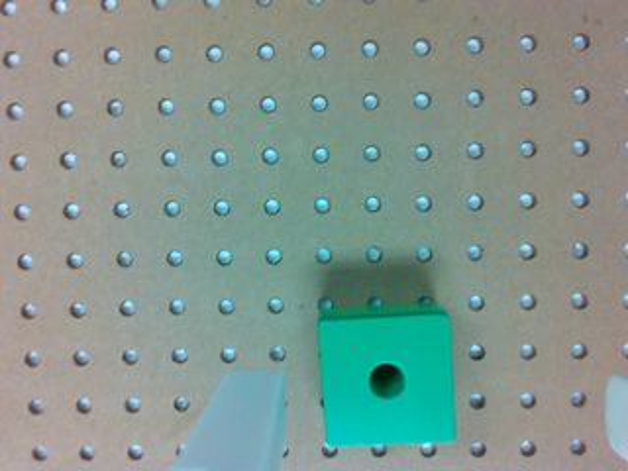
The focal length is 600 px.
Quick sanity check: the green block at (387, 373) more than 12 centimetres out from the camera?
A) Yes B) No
A) Yes

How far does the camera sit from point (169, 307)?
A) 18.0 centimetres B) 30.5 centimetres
B) 30.5 centimetres

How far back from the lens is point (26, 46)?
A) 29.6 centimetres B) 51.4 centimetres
A) 29.6 centimetres

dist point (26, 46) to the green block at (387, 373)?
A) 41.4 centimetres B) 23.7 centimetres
B) 23.7 centimetres

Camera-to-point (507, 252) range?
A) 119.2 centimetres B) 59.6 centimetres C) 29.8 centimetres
C) 29.8 centimetres

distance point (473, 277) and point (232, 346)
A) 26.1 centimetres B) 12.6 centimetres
B) 12.6 centimetres

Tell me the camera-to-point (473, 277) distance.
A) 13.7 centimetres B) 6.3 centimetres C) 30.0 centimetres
C) 30.0 centimetres

